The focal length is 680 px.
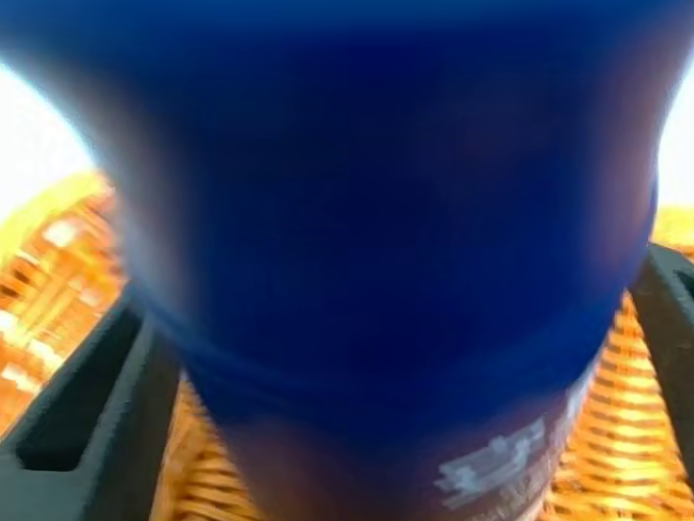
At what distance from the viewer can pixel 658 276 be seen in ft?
0.346

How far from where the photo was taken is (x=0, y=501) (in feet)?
0.227

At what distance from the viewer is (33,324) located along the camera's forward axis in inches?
6.49

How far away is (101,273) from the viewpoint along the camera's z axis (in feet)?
0.597

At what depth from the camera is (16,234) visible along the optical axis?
168mm

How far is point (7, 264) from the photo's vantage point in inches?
6.36

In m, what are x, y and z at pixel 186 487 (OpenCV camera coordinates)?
(-0.049, 0.069, 0.202)

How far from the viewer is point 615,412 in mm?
190

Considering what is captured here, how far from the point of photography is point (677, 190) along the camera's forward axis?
11.85 inches

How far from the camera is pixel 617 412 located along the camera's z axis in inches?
7.46
